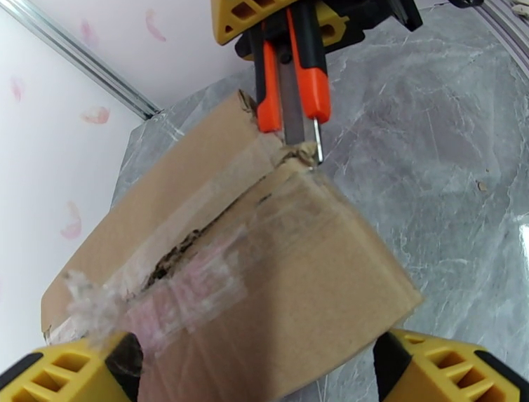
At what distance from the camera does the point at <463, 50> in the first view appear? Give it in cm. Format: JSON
{"answer_cm": 26.2}

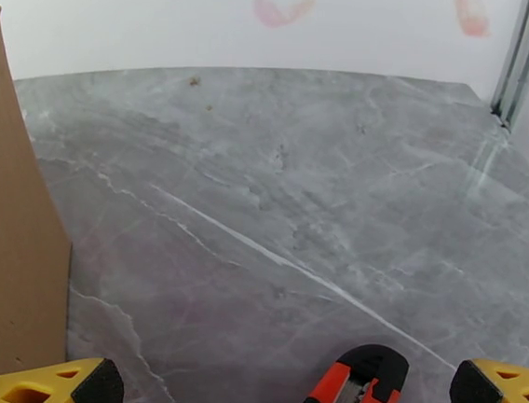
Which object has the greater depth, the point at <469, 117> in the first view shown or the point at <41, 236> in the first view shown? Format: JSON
{"answer": "point at <41, 236> in the first view shown"}

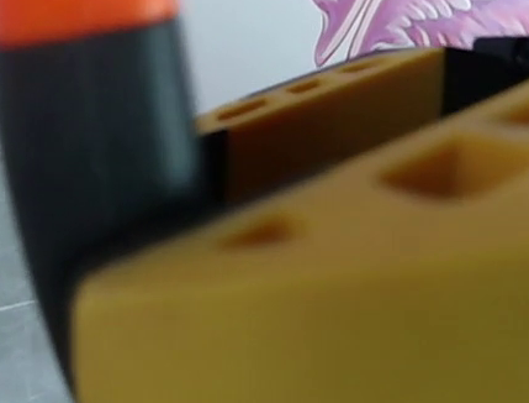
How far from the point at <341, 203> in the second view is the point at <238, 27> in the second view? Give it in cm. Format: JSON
{"answer_cm": 24.4}

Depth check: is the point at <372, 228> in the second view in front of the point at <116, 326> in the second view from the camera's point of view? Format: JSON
{"answer": false}

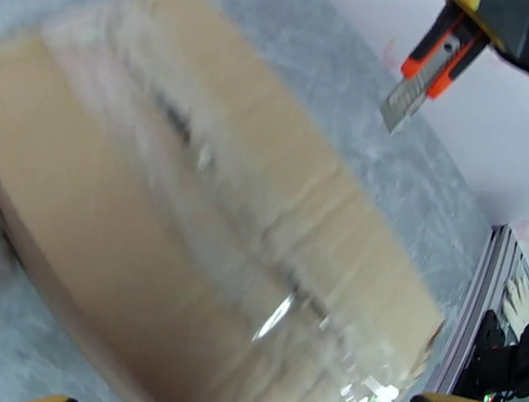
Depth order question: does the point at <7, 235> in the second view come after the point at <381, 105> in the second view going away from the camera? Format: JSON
{"answer": false}

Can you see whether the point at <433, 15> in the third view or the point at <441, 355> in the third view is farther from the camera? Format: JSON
{"answer": "point at <433, 15> in the third view"}

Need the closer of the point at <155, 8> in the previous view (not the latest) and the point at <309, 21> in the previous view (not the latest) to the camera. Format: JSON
{"answer": "point at <155, 8> in the previous view (not the latest)"}

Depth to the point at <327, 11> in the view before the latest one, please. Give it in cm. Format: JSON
{"answer_cm": 53.6}

